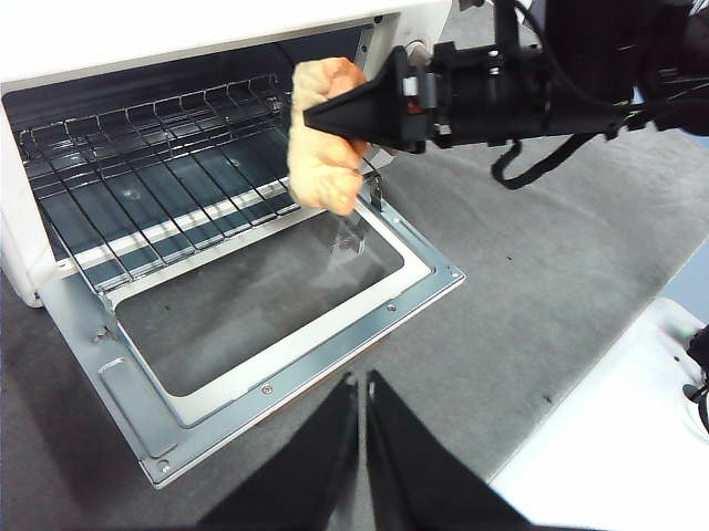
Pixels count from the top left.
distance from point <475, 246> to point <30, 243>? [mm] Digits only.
400
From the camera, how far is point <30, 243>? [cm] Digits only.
30.4
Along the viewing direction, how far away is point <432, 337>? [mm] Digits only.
450
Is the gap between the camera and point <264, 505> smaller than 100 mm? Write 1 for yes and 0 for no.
1
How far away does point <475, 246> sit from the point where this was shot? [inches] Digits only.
21.3
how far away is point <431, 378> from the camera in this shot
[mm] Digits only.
424
